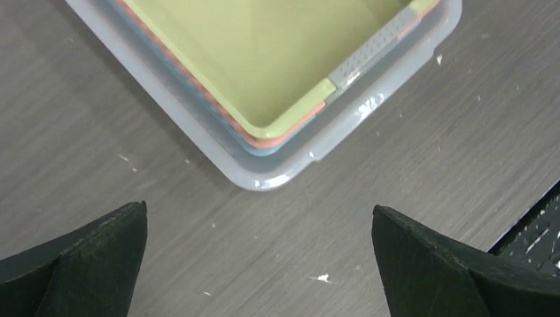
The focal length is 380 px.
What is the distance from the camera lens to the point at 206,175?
0.403 m

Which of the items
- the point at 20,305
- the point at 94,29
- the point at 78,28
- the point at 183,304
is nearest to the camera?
the point at 20,305

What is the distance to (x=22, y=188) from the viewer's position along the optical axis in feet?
1.257

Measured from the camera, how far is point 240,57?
0.337m

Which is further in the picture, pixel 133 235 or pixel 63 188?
pixel 63 188

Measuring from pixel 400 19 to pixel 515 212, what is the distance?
0.285 meters

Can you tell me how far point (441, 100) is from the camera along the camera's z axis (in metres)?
0.440

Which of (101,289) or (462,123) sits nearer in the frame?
(101,289)

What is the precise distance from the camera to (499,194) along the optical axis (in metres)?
0.431

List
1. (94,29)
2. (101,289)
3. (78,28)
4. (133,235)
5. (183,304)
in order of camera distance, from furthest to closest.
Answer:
(78,28), (183,304), (94,29), (133,235), (101,289)

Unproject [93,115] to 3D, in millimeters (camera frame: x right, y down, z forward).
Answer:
(-199, -46, 401)

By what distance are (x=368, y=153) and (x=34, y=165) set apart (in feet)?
1.166

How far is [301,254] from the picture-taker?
1.316 feet

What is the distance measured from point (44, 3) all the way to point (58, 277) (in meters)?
0.438

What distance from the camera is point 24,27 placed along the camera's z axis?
406 mm

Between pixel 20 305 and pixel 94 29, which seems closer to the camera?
pixel 20 305

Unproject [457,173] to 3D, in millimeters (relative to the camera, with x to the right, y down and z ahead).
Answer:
(196, 17, 430)

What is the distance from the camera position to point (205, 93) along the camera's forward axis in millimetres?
258

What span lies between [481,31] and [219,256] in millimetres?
395

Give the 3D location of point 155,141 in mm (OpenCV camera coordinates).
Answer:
(-133, -18, 403)

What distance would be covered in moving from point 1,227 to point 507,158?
548 mm

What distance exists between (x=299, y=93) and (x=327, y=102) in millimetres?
58

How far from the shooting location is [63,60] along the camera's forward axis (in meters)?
0.405
